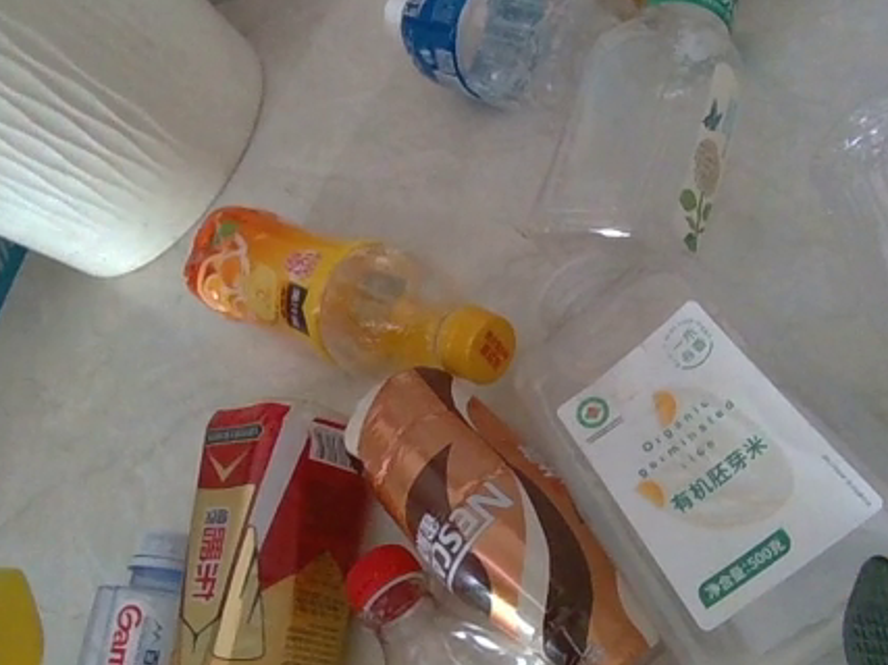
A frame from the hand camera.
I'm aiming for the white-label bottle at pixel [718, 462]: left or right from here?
right
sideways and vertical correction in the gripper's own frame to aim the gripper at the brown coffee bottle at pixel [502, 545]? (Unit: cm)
2.2 right, 12.2 down
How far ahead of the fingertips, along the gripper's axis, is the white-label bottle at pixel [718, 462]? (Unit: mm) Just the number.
130
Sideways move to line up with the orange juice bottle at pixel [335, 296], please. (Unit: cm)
4.5 left
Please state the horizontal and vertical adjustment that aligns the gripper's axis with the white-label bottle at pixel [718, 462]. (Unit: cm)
8.5 right, 8.0 down
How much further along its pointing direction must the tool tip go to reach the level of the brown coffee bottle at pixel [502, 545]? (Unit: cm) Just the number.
14.0
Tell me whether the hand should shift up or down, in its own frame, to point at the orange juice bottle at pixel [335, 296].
down
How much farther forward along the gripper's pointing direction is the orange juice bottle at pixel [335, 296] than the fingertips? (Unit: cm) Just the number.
26.3
